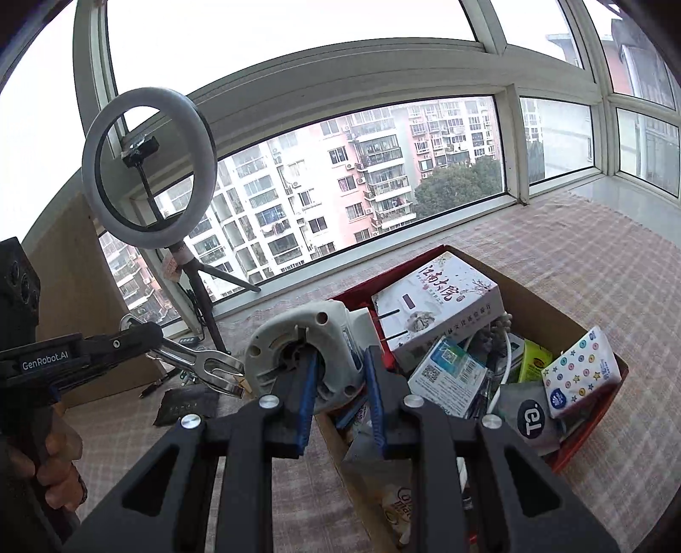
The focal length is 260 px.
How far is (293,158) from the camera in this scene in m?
0.465

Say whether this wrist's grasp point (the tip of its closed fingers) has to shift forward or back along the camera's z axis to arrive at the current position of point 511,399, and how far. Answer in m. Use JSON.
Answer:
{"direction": "forward", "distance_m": 0.044}

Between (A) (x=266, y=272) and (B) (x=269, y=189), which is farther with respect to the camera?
(A) (x=266, y=272)

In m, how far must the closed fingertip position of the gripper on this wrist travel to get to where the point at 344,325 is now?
0.022

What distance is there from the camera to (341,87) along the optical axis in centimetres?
35.8

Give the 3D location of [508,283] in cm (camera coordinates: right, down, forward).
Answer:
(19.3, 0.0, 25.9)

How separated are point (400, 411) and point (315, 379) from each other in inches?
1.43

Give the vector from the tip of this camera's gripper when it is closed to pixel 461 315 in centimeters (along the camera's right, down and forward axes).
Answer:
(10.9, -0.6, 9.4)

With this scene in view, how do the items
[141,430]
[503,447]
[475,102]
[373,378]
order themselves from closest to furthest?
[503,447], [373,378], [141,430], [475,102]

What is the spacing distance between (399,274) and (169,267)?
1.199 ft

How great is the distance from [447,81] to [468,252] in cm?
36.7

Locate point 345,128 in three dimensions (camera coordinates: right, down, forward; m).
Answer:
(0.007, -0.308, 0.456)

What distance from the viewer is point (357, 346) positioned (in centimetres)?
12.2

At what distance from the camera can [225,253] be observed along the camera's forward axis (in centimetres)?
52.5

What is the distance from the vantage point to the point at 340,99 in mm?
379

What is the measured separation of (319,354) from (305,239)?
0.463 m

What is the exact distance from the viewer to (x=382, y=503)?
170 mm

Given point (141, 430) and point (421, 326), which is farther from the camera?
point (141, 430)

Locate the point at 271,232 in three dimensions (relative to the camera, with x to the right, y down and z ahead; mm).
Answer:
(-147, -108, 530)

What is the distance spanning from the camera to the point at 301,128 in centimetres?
43.7

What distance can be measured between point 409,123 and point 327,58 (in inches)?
9.27

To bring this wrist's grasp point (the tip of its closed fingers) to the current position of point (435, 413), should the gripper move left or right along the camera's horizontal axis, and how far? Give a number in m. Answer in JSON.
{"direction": "right", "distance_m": 0.029}

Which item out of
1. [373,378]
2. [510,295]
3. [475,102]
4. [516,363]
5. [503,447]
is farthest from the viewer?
[475,102]

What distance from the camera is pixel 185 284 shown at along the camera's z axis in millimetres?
492

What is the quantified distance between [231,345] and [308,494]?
31.9cm

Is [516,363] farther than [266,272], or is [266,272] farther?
[266,272]

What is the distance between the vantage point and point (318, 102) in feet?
1.206
